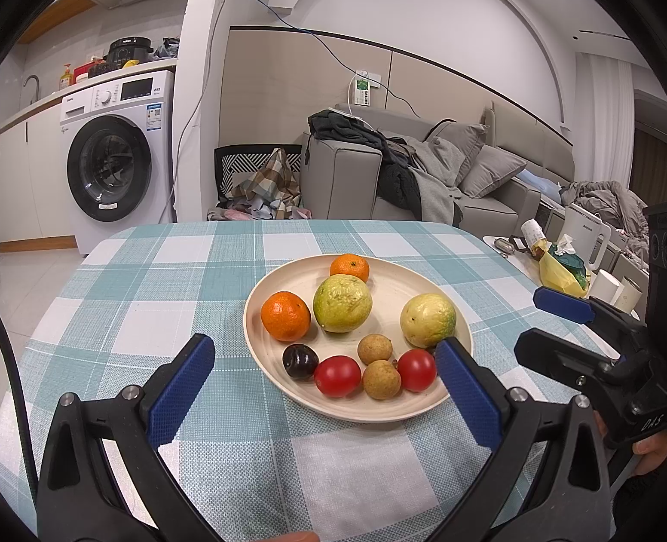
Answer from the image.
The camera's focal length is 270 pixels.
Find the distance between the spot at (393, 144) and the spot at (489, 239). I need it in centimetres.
Approximately 78.7 centimetres
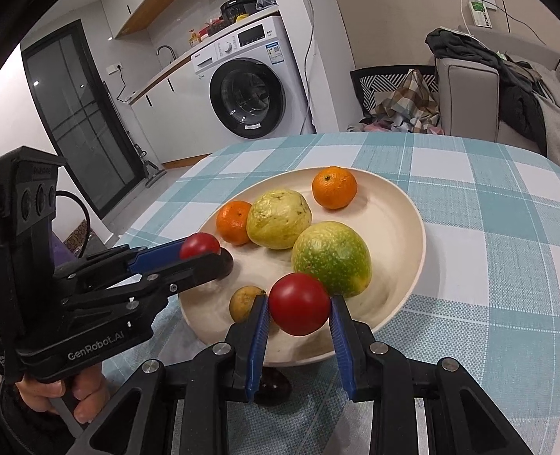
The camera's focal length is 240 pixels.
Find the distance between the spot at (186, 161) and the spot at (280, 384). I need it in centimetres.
Approximately 236.1 centimetres
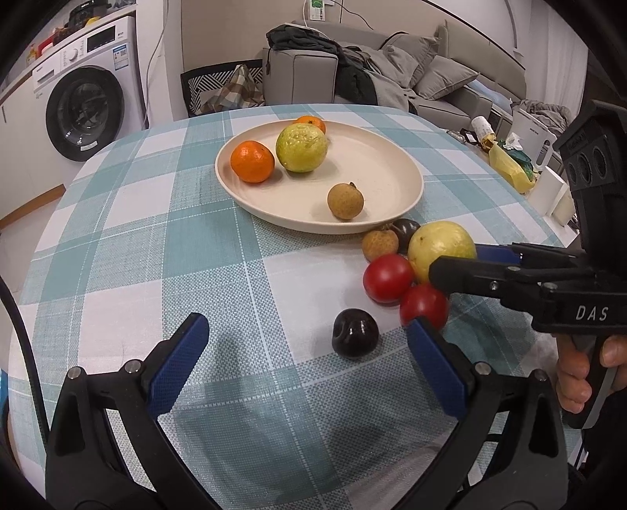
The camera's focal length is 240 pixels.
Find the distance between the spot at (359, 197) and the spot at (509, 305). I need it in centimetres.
Approximately 15.8 centimetres
